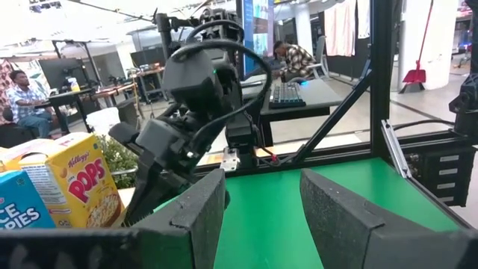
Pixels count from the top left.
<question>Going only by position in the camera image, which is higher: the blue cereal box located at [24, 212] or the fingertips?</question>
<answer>The fingertips.</answer>
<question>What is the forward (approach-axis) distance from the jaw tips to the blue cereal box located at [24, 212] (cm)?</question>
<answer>Approx. 8.5cm.</answer>
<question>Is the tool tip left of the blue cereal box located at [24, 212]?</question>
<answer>No.</answer>
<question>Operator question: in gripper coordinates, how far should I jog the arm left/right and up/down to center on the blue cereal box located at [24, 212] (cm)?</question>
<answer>20.9cm left; 8.5cm down.</answer>
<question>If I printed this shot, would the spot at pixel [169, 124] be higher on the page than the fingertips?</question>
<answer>Yes.</answer>
